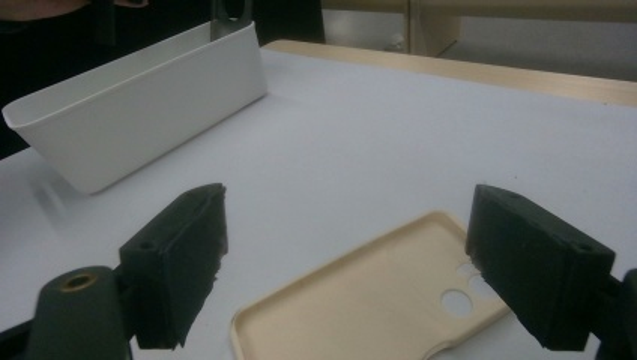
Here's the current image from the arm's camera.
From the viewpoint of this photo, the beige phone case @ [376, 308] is 20.2 centimeters away.
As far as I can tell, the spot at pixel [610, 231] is 21.1 centimeters from the camera.
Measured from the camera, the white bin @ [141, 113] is 34.7 centimeters away.
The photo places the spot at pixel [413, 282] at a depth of 20.9 centimeters.
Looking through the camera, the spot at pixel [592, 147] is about 27.1 centimeters away.
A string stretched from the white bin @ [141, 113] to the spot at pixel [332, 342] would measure 30.2 centimeters.
